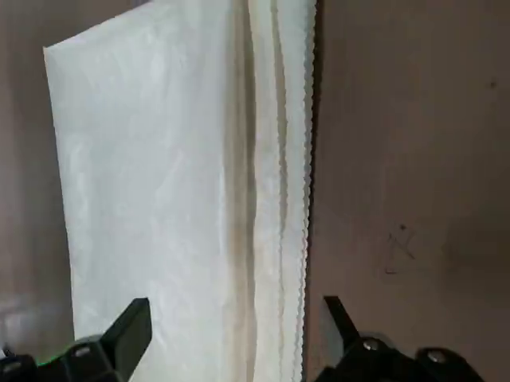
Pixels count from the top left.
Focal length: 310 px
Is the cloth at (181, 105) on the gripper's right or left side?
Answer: Left.
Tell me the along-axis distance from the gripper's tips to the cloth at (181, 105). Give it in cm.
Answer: Approximately 11 cm.
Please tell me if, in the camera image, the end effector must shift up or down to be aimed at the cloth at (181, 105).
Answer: Up.
